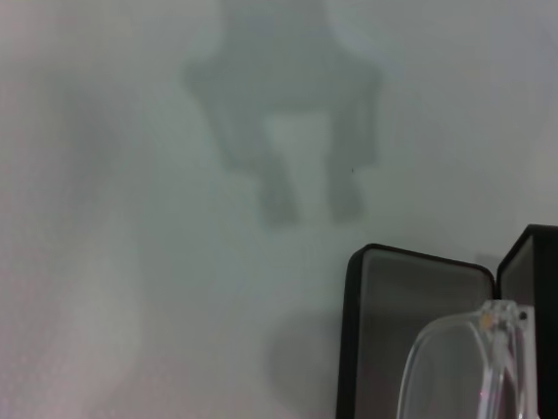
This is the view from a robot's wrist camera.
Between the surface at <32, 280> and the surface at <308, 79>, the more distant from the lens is the surface at <308, 79>.
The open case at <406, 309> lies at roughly 26 centimetres from the camera.
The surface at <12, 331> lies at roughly 23 centimetres from the camera.
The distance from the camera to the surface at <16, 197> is 25 centimetres.
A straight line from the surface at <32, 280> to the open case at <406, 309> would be 15 centimetres long.
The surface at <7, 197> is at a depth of 25 centimetres.
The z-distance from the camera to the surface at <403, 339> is 26 centimetres.
